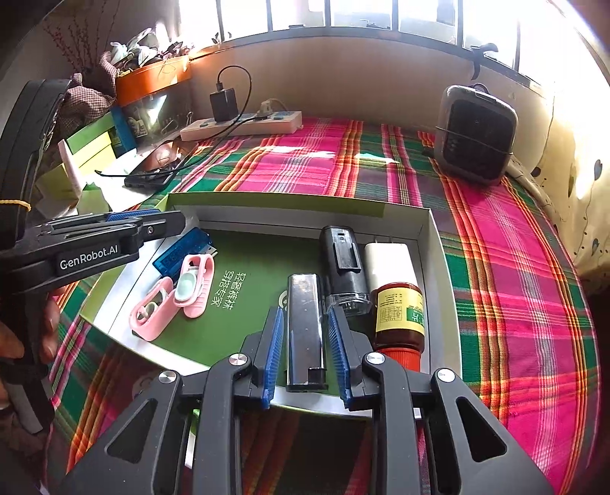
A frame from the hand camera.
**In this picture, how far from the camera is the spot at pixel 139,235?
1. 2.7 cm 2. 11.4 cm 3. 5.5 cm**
2

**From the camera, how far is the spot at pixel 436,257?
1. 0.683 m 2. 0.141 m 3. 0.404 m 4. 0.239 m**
2

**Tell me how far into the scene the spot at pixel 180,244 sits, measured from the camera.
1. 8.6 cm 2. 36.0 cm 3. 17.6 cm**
3

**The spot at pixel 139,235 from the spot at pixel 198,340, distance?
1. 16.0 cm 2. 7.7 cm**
2

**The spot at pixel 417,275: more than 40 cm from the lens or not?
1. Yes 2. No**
2

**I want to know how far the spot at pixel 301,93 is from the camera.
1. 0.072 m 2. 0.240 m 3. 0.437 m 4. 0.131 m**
3

